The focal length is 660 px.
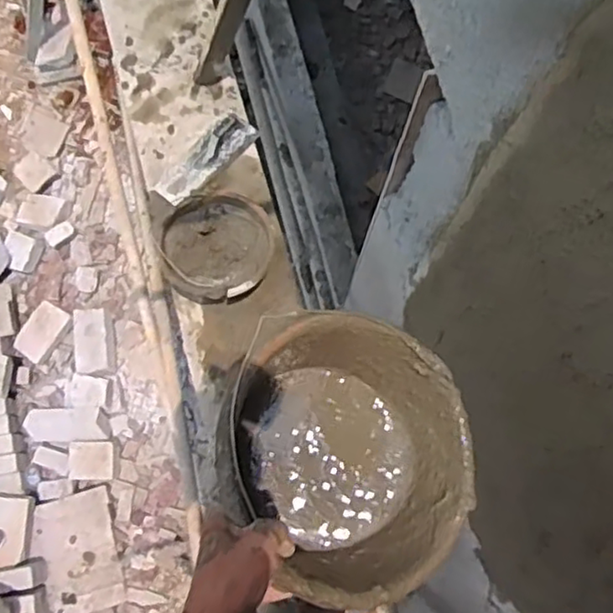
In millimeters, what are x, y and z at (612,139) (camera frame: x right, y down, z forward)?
(275, -150, 597)

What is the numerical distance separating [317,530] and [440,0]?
76.4cm

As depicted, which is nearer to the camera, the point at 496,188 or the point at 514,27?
the point at 514,27

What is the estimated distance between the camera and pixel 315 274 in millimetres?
2440

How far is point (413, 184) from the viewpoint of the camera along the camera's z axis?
4.635 feet

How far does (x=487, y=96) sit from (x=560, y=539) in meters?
0.63

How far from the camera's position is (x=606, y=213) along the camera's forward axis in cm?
63.3

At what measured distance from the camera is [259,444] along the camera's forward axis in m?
0.68

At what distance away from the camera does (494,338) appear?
105.3cm

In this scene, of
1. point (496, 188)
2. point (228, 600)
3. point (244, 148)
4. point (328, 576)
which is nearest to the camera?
point (228, 600)

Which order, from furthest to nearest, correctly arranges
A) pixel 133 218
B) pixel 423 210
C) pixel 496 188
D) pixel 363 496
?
pixel 133 218
pixel 423 210
pixel 496 188
pixel 363 496

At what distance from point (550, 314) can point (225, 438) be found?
0.47m

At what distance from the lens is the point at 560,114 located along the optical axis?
2.244ft

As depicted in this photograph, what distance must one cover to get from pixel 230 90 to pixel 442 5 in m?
0.87

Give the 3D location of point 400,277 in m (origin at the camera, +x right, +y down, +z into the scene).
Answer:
(0.228, -0.069, 1.605)

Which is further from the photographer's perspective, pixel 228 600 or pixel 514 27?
pixel 514 27

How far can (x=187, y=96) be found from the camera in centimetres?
174.7

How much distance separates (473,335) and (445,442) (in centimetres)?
51.1

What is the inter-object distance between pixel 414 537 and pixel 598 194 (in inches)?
14.71

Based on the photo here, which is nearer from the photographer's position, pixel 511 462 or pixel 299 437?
pixel 299 437

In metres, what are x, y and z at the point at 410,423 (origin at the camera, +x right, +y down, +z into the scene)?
(0.108, 0.121, 0.685)

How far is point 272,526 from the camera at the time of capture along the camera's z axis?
520 mm

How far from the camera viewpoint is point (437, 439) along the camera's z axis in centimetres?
66.6
